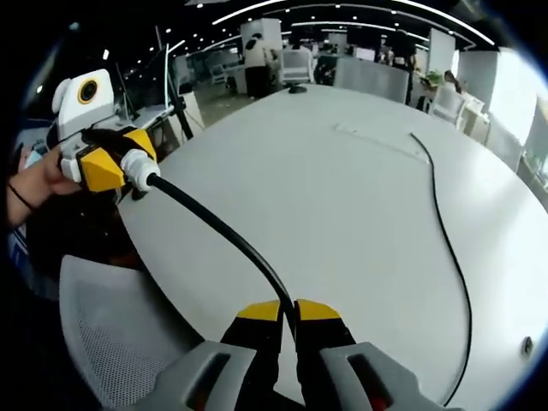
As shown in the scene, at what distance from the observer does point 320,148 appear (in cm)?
42.4

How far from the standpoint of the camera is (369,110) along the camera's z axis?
0.596m

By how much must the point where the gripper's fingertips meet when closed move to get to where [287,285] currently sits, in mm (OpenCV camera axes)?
(3, 36, 103)

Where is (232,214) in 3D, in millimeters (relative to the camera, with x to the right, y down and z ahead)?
(-89, 3, 317)

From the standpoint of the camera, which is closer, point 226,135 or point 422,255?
point 422,255

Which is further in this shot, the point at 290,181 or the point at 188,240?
the point at 290,181

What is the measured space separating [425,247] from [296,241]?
0.221 metres

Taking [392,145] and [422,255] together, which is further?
[392,145]

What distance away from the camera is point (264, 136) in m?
0.492

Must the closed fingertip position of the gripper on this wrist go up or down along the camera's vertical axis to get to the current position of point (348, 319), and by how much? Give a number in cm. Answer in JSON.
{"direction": "down", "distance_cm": 7.3}

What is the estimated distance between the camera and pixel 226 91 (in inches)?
142.11

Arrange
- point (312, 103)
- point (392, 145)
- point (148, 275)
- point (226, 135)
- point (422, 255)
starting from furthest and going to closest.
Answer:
point (312, 103) > point (226, 135) > point (392, 145) > point (148, 275) > point (422, 255)

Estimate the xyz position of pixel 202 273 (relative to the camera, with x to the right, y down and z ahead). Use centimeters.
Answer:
(-12.2, 9.4, 24.9)

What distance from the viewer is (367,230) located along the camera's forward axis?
0.267 m

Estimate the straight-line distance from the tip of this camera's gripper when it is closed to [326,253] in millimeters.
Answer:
141

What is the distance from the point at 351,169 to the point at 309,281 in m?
0.253

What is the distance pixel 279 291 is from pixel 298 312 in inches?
0.77

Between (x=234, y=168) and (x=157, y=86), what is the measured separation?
1.537 feet

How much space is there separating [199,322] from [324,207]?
0.880ft

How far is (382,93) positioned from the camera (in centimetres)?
76.1

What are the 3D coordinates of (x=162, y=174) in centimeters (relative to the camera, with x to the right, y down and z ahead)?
(-35.5, -11.4, 44.4)

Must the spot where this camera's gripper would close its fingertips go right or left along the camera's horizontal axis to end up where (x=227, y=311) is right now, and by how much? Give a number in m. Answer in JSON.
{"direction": "left", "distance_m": 0.078}

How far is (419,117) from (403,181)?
597 millimetres

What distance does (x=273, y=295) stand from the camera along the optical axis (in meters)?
0.221

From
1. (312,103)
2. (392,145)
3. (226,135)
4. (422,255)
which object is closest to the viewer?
(422,255)

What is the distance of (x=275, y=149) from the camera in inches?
17.26

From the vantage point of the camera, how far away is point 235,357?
47mm
